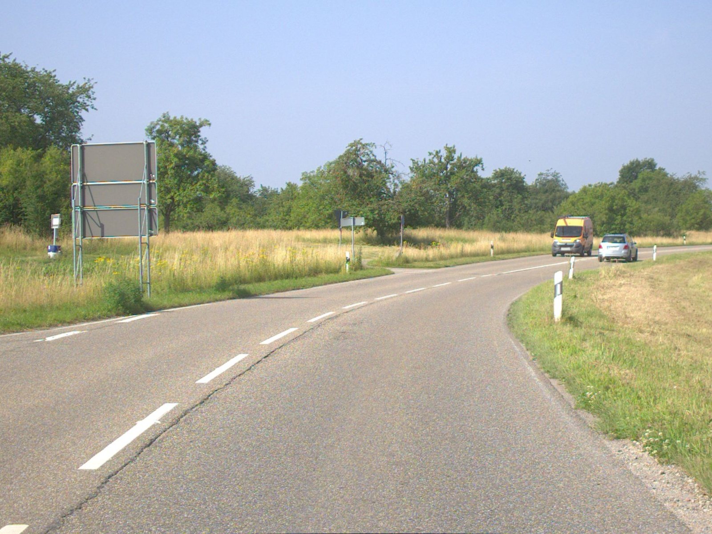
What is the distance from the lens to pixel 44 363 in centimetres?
1850

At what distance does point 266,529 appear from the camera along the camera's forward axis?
317 inches

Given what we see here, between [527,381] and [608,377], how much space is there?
4.51ft

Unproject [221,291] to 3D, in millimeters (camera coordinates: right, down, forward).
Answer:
(-3449, 617, 39099)

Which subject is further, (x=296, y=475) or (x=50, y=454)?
(x=50, y=454)

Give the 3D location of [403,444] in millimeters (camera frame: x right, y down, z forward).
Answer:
(353, 1308, 11286)

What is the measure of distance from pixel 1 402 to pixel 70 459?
383cm

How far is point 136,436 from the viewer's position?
1158cm

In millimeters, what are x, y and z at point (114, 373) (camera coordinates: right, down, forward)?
(-2706, 1180, 17079)

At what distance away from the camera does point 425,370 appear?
698 inches

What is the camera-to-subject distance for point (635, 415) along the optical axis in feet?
40.0

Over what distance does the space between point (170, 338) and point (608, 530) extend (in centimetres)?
1526

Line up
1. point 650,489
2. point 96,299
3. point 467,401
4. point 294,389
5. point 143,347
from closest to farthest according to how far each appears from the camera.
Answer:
point 650,489 → point 467,401 → point 294,389 → point 143,347 → point 96,299

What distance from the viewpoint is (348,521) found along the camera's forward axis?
824 cm

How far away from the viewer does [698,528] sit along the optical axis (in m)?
8.22

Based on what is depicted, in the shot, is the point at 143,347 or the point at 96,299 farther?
the point at 96,299

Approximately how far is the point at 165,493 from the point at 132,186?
30290 millimetres

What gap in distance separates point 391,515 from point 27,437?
4181 millimetres

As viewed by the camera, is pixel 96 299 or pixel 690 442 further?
pixel 96 299

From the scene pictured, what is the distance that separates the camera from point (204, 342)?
21928mm

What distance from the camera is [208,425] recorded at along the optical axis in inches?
487

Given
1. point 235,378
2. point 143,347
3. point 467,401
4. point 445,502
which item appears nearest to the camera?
point 445,502

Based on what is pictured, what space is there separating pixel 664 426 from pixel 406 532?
12.8ft
